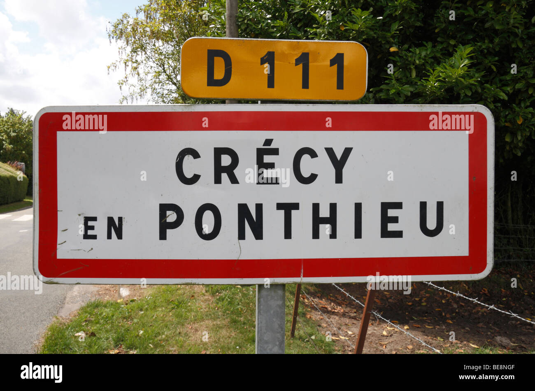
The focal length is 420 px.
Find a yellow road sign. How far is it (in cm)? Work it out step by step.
Position in the image: (273, 68)
Opposite edges: (182, 67), (366, 71)
Span in the image = √((366 − 182)² + (71 − 67)²) = 184 px
Actual span ≈ 60.5 cm
Depth = focal length × actual span / span in the image = 420 × 60.5 / 184 = 138.1 cm
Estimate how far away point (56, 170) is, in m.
1.35
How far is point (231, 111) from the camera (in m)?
1.35
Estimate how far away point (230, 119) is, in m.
1.35
